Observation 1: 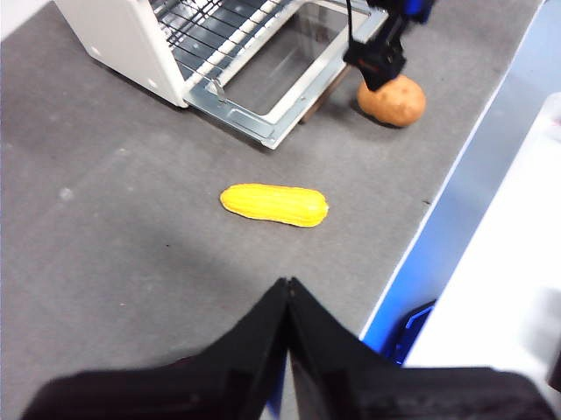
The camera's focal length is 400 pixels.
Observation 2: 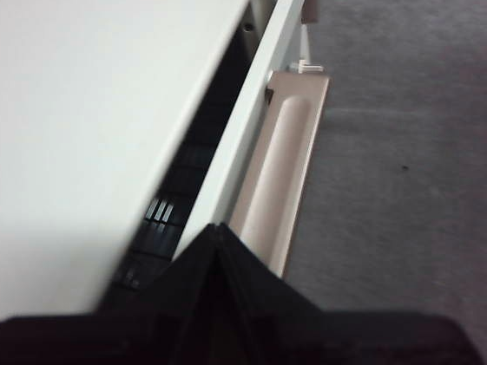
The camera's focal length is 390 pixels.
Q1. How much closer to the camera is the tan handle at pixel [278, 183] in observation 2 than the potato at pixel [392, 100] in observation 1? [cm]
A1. 36.0 cm

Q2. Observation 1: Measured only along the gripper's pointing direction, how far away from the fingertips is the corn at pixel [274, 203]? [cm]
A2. 33.8 cm

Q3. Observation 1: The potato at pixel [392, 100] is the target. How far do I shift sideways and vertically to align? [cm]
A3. Right by 13.4 cm, then up by 2.5 cm

